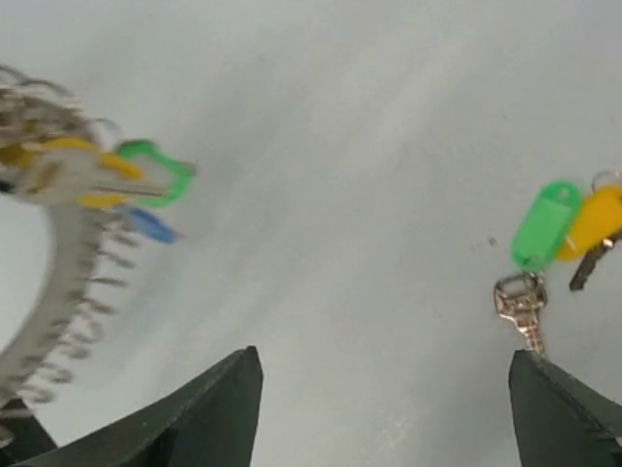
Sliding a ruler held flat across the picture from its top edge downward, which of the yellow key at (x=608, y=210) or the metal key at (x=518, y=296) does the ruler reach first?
the yellow key
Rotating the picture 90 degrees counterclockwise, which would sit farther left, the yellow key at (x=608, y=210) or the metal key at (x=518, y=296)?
the yellow key
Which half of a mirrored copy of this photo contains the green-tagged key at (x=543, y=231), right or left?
left
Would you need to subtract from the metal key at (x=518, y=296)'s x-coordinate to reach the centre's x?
yes
